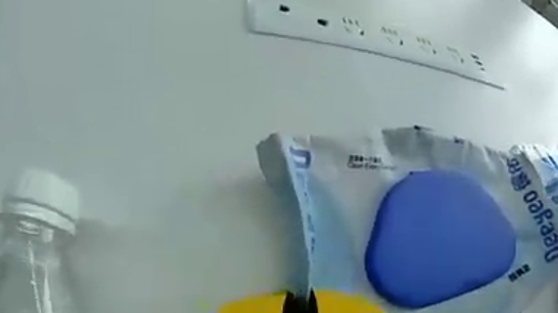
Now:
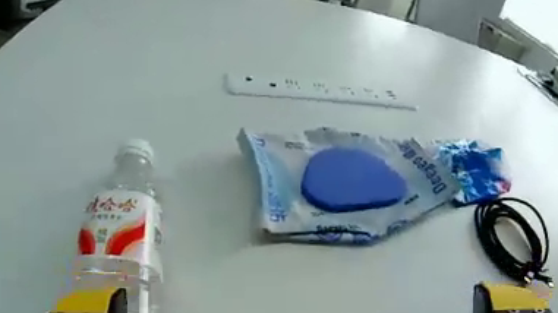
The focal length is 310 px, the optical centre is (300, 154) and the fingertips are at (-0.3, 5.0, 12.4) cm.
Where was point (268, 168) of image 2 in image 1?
[312, 216]
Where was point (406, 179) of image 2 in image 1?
[517, 233]
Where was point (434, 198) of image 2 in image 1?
[547, 272]
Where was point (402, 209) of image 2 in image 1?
[508, 294]
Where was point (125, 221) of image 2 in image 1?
out of view
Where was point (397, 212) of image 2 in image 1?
[502, 301]
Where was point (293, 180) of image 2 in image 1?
[353, 241]
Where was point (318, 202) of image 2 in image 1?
[393, 294]
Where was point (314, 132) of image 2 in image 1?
[398, 133]
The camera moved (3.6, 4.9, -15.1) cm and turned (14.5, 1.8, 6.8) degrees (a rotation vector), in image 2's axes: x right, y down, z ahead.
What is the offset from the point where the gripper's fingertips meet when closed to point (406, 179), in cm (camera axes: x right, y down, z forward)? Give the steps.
Match in image 1: (517, 233)
Lens distortion: too large to triangulate
Depth ≈ 31.6 cm
Right of the camera ≈ 11.3 cm
Down from the camera ≈ 2.6 cm
Offset = (right, down, depth) − fingertips = (11.3, 2.6, 31.6) − (-0.3, 5.0, 12.4) = (11.6, -2.4, 19.2) cm
Would closing now pinch that exact spot? no
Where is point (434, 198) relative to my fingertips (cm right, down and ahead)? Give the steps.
Match in image 1: (547, 272)
Lens distortion: too large to triangulate
Depth ≈ 29.2 cm
Right of the camera ≈ 13.6 cm
Down from the camera ≈ 4.4 cm
Offset = (right, down, depth) − fingertips = (13.6, 4.4, 29.2) − (-0.3, 5.0, 12.4) = (13.9, -0.6, 16.8) cm
Would closing now pinch that exact spot? no
